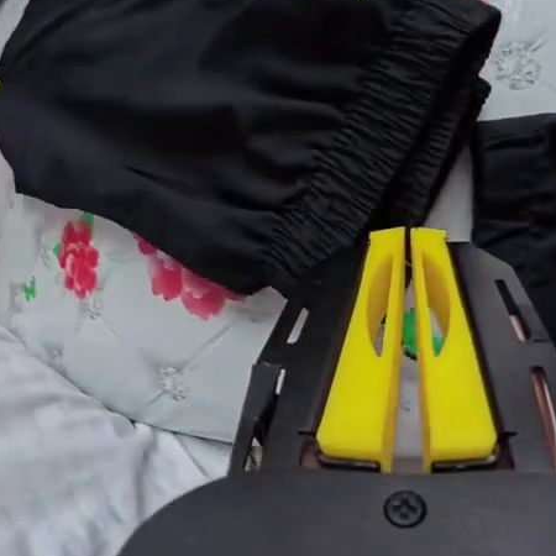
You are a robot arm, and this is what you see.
Prompt: Compute the depth of the point at column 202, row 326 in camera coordinates.
Response: ~32.6 centimeters

Prompt: Compute the depth of the point at column 235, row 355 in camera coordinates.
Response: ~31.4 centimeters

Prompt: Compute the depth of the point at column 134, row 425 in camera coordinates.
Response: ~39.7 centimeters

Prompt: Compute the depth of the point at column 216, row 388 in camera coordinates.
Response: ~33.1 centimeters

